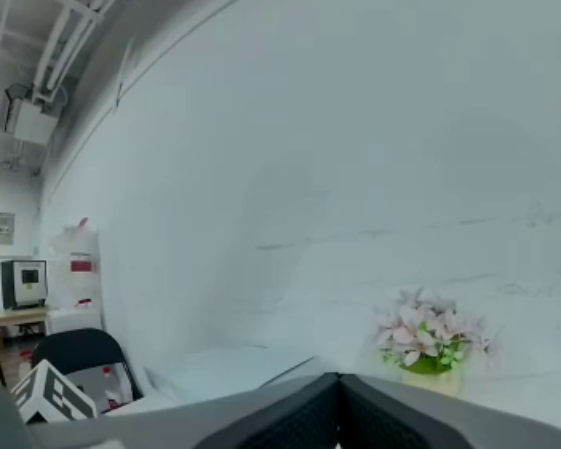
Question: Depth-wise, which is further back, pixel 270,269 or pixel 445,333?
Answer: pixel 270,269

Question: distance camera pixel 457,149
(Unit: mm)
Answer: 378 millimetres

Question: Find the depth of pixel 282,141. (Unit: mm)
Answer: 623 millimetres

Question: From the camera, how far is pixel 504,349 in mm?
Answer: 273 millimetres

Question: I'd like the distance from the camera to pixel 416,296. (Unit: mm)
Answer: 377 millimetres

Question: Pixel 218,270 is how far from the camera in mm?
Answer: 702 millimetres

